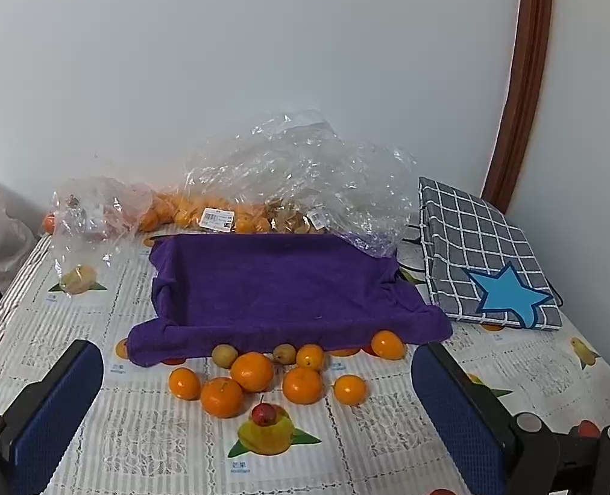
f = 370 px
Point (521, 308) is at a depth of 502mm.
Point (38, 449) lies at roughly 60mm from the camera.
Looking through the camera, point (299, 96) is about 647mm away.
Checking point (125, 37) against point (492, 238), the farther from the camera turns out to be point (492, 238).
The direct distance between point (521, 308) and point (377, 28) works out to 543mm.
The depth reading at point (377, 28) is 596mm.
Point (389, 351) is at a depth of 422mm.
